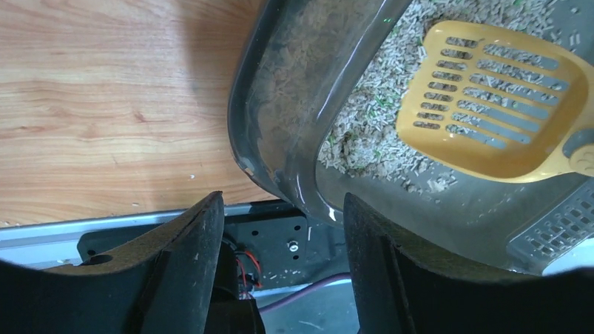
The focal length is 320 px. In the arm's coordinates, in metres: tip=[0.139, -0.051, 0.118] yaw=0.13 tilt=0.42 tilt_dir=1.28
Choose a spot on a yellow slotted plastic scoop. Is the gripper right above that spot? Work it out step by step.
Yellow slotted plastic scoop: pixel (501, 144)
Where the gripper would land: (280, 187)
Error right in the image ≈ 0.181 m
Error up in the image ≈ -0.018 m, ignoring height (the point only appears above the landing spot because of the viewpoint)
Image right, in the arm's axes = (cos(yaw), sin(yaw)) = (cos(0.13), sin(0.13)) = (0.992, 0.130)
Image up, in the arm's axes = (-sin(yaw), cos(yaw)) = (-0.130, 0.992)
Move = error right × image right + error up × image up = 0.181 × (0.992, 0.130) + (-0.018) × (-0.130, 0.992) = (0.182, 0.006) m
New position = tip + move = (0.139, -0.051) + (0.182, 0.006) = (0.321, -0.045) m
Length of the move = √(0.182² + 0.006²) = 0.182 m
Lined up (within 0.02 m)? 0.182 ≥ 0.02, so no
